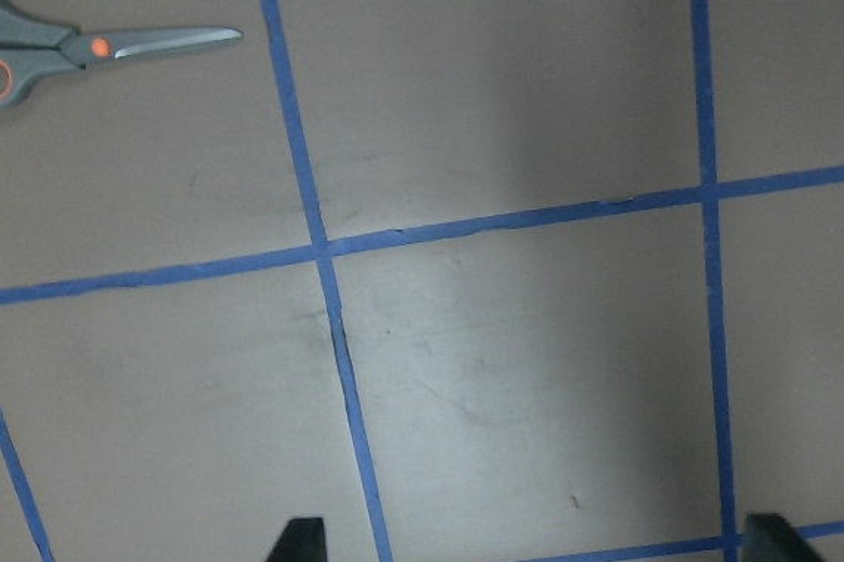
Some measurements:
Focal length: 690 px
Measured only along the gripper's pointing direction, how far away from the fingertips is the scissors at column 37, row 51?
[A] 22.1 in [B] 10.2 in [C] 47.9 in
B
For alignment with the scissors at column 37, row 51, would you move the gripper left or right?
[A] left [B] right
A
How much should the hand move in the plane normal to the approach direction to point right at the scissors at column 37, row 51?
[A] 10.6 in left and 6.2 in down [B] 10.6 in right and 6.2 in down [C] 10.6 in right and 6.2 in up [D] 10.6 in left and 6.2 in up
D
